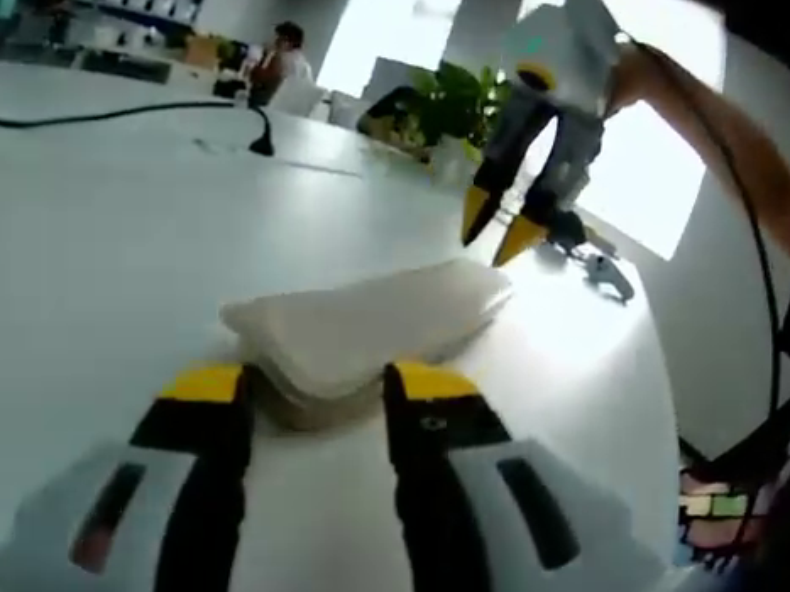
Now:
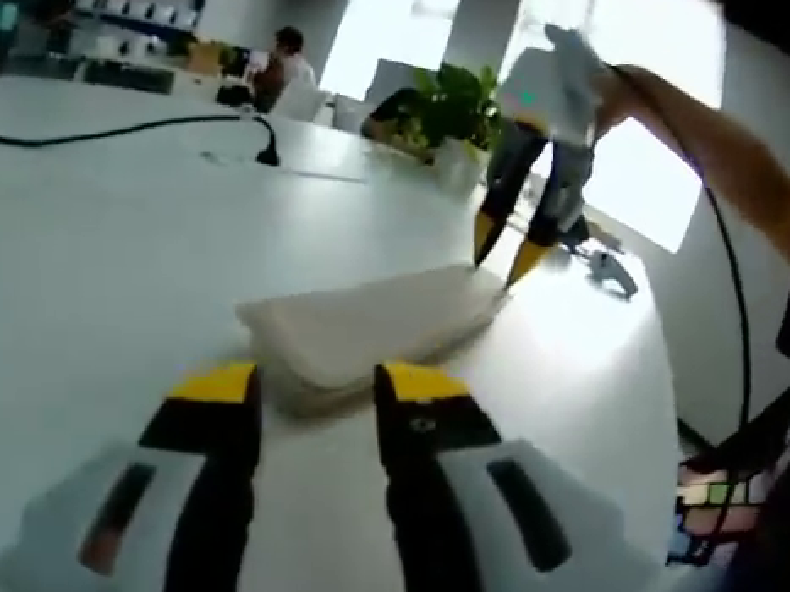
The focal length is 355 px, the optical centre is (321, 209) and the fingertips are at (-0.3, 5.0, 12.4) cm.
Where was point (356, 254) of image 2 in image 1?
[350, 250]
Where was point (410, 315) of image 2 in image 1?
[407, 314]
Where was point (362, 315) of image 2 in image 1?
[357, 314]
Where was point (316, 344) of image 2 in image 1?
[307, 347]
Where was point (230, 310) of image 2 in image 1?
[217, 312]
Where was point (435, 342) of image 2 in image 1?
[438, 342]
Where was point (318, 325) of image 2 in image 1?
[312, 325]
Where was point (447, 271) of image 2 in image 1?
[445, 268]
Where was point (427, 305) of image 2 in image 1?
[425, 303]
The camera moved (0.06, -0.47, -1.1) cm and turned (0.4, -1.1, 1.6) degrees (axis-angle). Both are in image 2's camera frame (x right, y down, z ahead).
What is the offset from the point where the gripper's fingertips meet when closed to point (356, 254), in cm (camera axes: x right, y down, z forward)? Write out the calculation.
Match in image 1: (350, 250)
Lens distortion: small
Without the rotation = (350, 250) rotated by (-0.4, 1.1, -1.6) degrees = (358, 252)
Parallax in x = 358 - 356 = 2 px, too small to triangulate
Depth by eye ≈ 31.0 cm
Right of the camera = (x - centre x) × depth / focal length = (356 - 321) × 31.0 / 355 = 3.1 cm
Down from the camera = (y - centre y) × depth / focal length = (254 - 209) × 31.0 / 355 = 3.9 cm
Offset = (right, down, depth) - fingertips = (3.1, 3.9, 31.0) - (-0.3, 5.0, 12.4) = (3.4, -1.1, 18.6) cm
Would closing now pinch that exact spot? no
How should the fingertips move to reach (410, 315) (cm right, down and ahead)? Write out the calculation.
Match in image 1: (407, 314)
Lens distortion: small
Without the rotation = (407, 314) rotated by (-0.4, 1.1, -1.6) degrees = (417, 315)
Parallax in x = 417 - 410 = 7 px, too small to triangulate
Depth by eye ≈ 18.0 cm
Right of the camera ≈ 4.8 cm
Down from the camera ≈ 5.7 cm
Offset = (right, down, depth) - fingertips = (4.8, 5.7, 18.0) - (-0.3, 5.0, 12.4) = (5.1, 0.7, 5.6) cm
Would closing now pinch that exact spot? no
